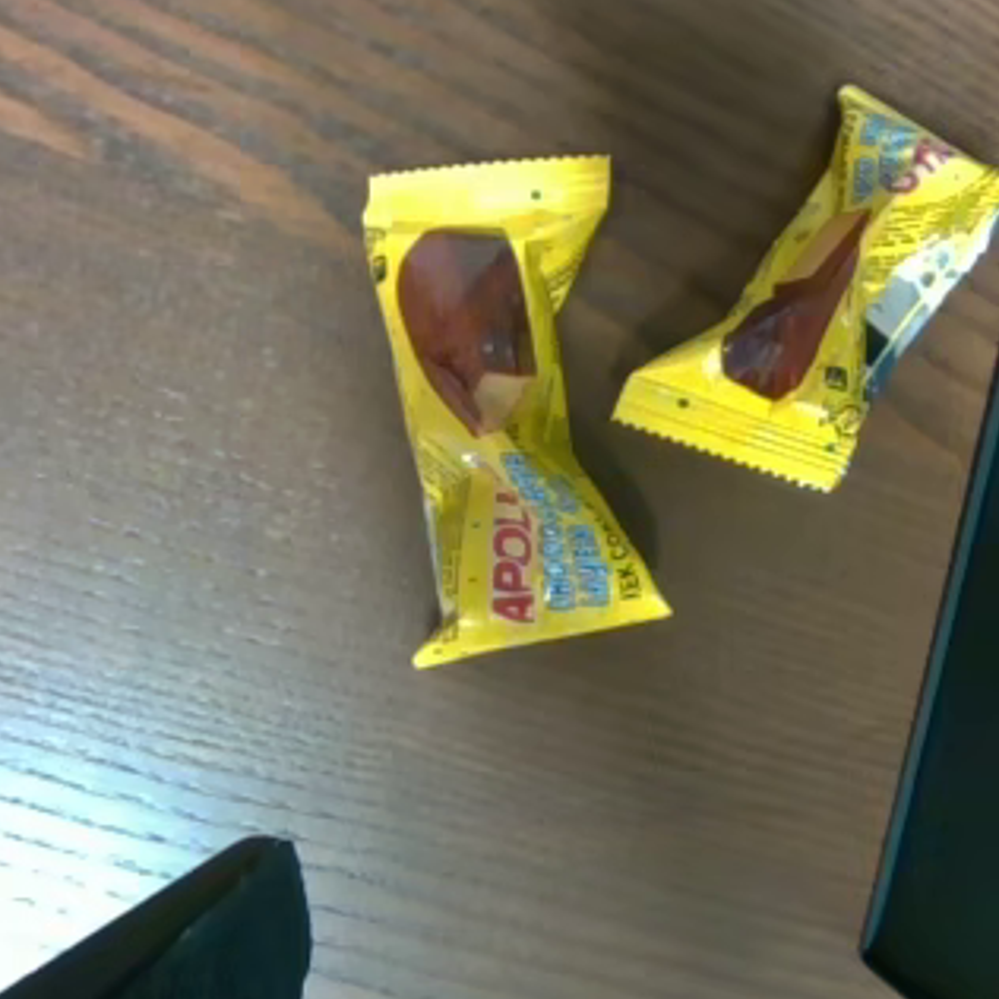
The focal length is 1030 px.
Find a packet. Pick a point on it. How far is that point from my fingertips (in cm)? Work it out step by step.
Where the fingertips would meet: at (643, 896), depth ~ 9.5 cm
Packet: at (478, 229), depth ~ 21.4 cm
Forward = object depth - fingertip depth = 21.4 - 9.5 = 11.9 cm
Right of the fingertips ~ -3.6 cm
Down from the fingertips ~ -9.7 cm
Straight-line distance = sqrt(forward**2 + right**2 + down**2) = sqrt(11.9**2 + (-3.6)**2 + (-9.7)**2) = 15.8 cm
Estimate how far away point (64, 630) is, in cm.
21.0
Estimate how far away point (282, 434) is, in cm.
22.4
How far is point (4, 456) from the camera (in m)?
0.207
